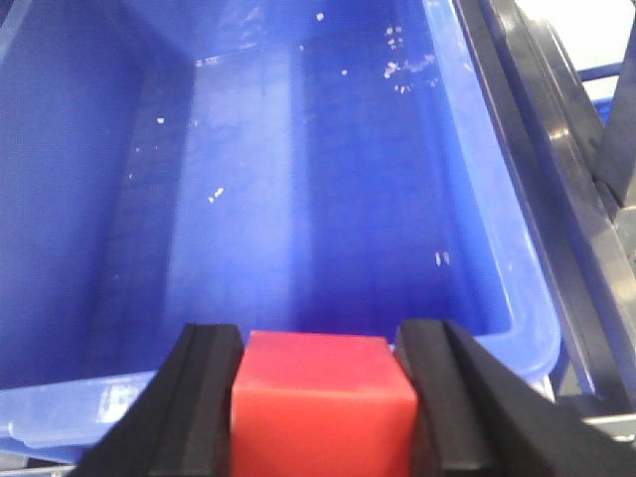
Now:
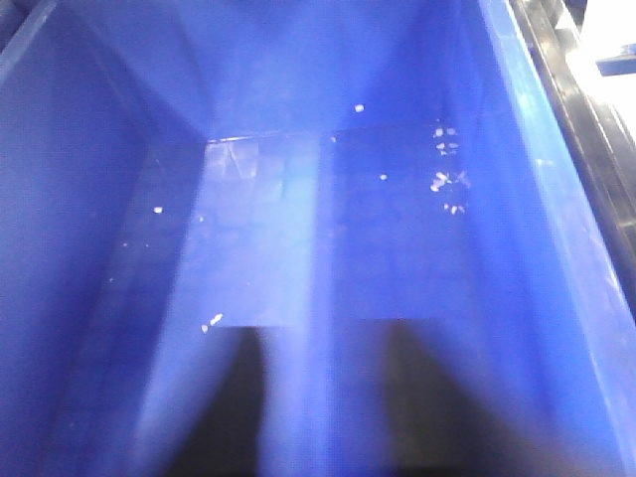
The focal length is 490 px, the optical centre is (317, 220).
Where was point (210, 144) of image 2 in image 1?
[197, 64]
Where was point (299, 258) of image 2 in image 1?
[280, 142]
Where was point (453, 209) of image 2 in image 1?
[402, 89]
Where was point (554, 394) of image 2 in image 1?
[449, 166]
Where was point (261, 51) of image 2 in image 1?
out of view
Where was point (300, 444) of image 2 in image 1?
[291, 264]
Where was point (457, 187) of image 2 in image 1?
[404, 72]
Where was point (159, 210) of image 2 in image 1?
[161, 120]
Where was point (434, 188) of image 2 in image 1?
[386, 75]
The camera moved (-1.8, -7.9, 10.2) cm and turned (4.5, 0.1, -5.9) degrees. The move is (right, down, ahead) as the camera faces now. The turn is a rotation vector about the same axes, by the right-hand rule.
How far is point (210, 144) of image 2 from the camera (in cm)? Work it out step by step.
In image 1: (197, 64)
Lens distortion: small
With the camera's turn undone = (197, 64) rotated by (-4.5, -0.1, 5.9) degrees = (213, 94)
Disparity in y = 94 - 144 = -50 px
Pixels from centre = 94 - 220 = -126 px
Depth = (focal length * move down - pixels from centre * move ahead) / disparity = (490 * (-7.9) - (-126) * 10.2) / (-50) = (-3871 - (-1285.2)) / (-50) = -2585.8 / (-50) = 51.7 cm
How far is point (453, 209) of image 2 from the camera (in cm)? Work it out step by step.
In image 1: (402, 89)
Lens distortion: small
With the camera's turn undone = (402, 89) rotated by (-4.5, -0.1, 5.9) degrees = (411, 139)
Disparity in y = 139 - 209 = -70 px
Pixels from centre = 139 - 220 = -81 px
Depth = (focal length * move down - pixels from centre * move ahead) / disparity = (490 * (-7.9) - (-81) * 10.2) / (-70) = (-3871 - (-826.2)) / (-70) = -3044.8 / (-70) = 43.5 cm
